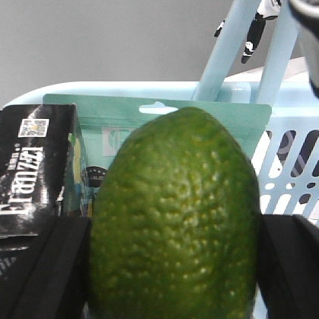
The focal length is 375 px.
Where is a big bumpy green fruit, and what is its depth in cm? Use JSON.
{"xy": [176, 223], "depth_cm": 9.3}
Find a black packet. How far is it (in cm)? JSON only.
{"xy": [18, 178], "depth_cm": 18.3}
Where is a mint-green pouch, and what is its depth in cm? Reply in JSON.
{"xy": [110, 108], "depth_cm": 22.7}
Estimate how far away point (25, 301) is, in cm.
7.7
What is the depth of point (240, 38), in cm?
21.9
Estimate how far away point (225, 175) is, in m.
0.102
